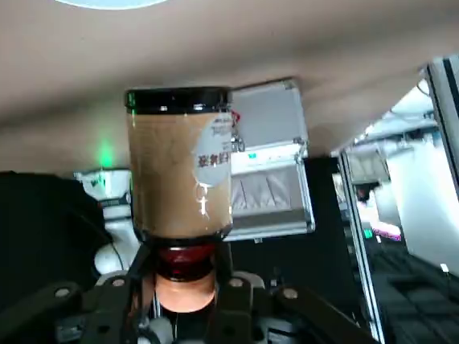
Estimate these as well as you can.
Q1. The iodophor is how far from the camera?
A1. About 11.3 centimeters

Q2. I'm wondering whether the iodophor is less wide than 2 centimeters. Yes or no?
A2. No

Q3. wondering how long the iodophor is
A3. About 5.5 centimeters

